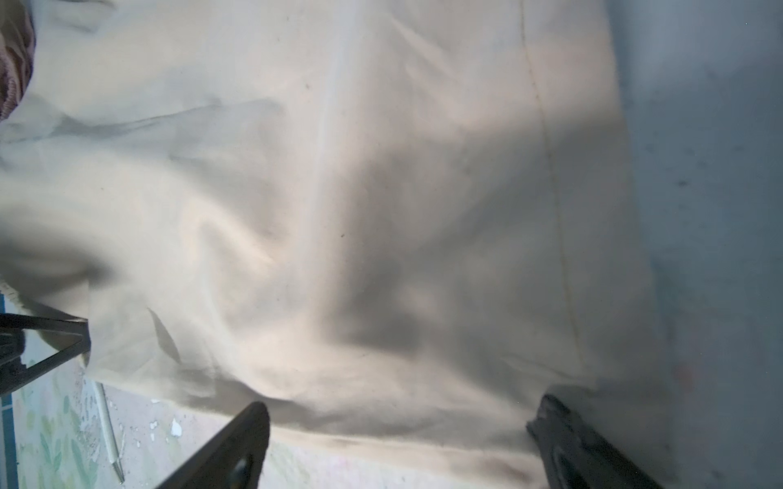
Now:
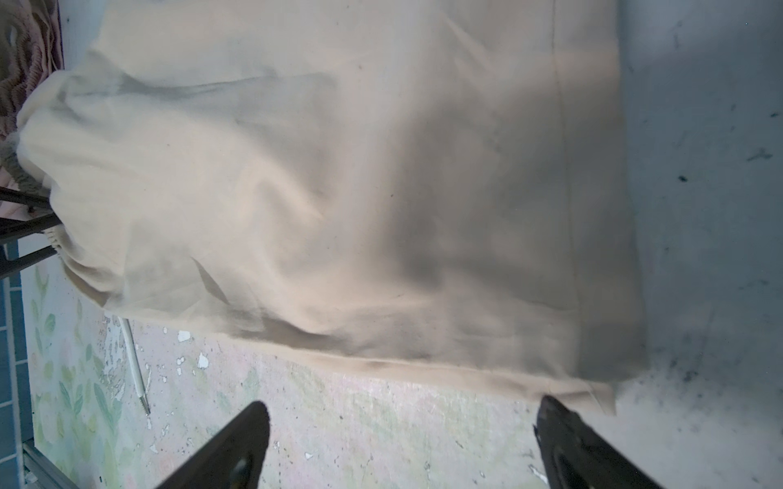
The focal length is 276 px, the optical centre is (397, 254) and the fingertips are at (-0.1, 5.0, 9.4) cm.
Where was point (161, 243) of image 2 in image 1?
[118, 293]
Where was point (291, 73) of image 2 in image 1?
[237, 100]
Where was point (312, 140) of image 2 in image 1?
[257, 174]
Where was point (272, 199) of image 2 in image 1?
[216, 242]
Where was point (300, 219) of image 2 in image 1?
[248, 265]
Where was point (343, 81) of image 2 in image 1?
[291, 104]
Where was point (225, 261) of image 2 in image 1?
[181, 312]
